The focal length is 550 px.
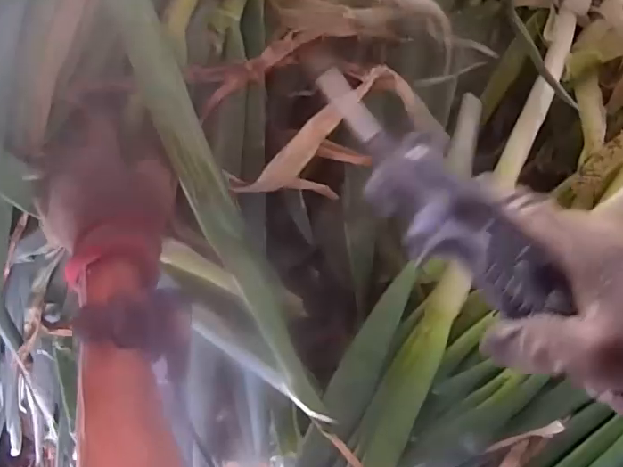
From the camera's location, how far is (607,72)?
1.867 ft

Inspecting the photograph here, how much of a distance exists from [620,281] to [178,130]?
0.319m

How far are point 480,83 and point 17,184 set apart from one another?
46.9 centimetres

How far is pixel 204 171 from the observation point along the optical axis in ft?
1.344

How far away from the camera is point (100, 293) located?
32.9cm

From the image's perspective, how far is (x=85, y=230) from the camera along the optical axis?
1.140 feet

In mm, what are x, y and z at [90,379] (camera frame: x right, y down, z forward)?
(-135, 87, 306)

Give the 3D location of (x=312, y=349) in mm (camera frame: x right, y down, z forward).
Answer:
(0, 121, 563)

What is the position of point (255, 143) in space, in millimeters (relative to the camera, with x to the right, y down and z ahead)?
(-48, -76, 460)

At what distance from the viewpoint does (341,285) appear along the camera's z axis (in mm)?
567

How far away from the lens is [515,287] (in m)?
0.272

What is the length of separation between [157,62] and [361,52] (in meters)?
0.229

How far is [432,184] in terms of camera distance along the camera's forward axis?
0.301 metres

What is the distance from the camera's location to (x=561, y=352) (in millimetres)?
234

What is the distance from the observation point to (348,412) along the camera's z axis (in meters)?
0.444
